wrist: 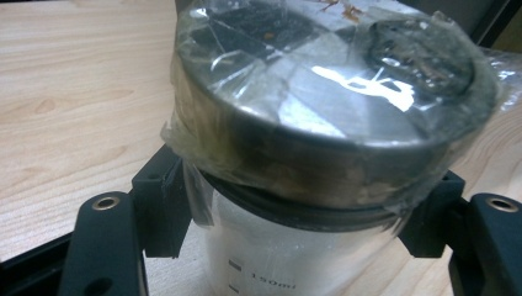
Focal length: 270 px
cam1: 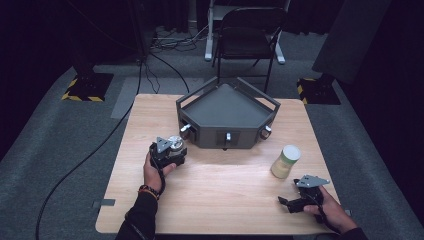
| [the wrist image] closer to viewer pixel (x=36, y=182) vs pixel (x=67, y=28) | pixel (x=36, y=182) |
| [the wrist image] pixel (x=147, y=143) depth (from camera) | 149mm |
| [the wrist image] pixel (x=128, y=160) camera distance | 140mm |
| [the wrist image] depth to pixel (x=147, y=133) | 153mm |
